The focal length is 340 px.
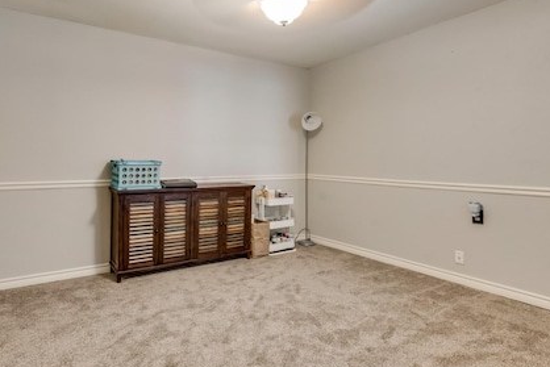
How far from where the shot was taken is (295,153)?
15.7ft

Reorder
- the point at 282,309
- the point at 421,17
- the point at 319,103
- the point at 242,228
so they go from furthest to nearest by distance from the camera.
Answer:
the point at 319,103
the point at 242,228
the point at 421,17
the point at 282,309

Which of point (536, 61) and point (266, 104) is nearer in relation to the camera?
point (536, 61)

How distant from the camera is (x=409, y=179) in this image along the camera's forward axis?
12.3 feet

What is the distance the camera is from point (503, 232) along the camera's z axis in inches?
124

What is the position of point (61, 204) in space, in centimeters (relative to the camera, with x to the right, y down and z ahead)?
(-203, 20, 295)

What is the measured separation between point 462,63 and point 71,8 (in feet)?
11.7

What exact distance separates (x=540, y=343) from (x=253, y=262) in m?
2.33

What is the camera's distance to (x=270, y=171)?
4.55m

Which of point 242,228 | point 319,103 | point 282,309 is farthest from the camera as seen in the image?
point 319,103

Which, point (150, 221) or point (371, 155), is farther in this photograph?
point (371, 155)

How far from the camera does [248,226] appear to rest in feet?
12.7

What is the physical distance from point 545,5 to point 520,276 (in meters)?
2.13

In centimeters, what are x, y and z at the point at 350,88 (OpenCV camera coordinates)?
(91, -120, 428)

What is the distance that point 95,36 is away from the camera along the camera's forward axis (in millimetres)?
3014

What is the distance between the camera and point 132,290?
2840mm

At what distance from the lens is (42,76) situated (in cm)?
276

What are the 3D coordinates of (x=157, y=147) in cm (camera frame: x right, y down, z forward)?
(-130, -40, 351)

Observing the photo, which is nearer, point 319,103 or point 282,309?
point 282,309

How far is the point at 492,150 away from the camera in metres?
3.16

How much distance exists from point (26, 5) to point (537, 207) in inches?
177

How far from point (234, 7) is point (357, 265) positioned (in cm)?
289

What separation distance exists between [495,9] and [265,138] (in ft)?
8.55
